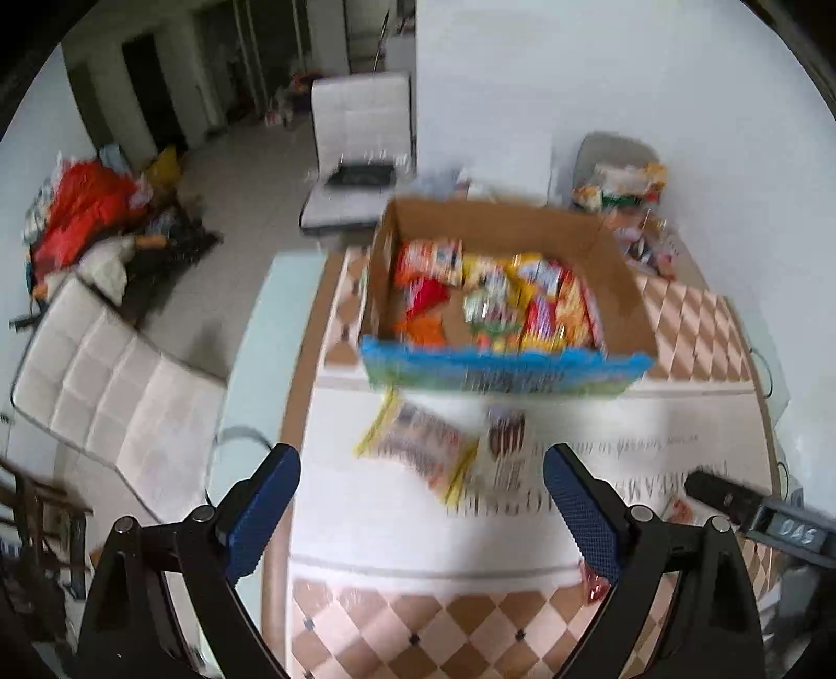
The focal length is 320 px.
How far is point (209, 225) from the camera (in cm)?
165.9
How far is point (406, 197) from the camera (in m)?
0.406
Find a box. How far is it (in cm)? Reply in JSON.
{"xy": [497, 230], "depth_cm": 44.3}
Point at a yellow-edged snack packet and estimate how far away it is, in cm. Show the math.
Location: (405, 432)
Endpoints: (374, 422), (461, 471)
Apparent size = sqrt((461 - 374)^2 + (471 - 422)^2) = 100 px
True size: about 11.2 cm
Distance from the camera = focal length * true size / apparent size = 320 * 11.2 / 100 = 35.8 cm
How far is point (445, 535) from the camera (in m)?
0.305
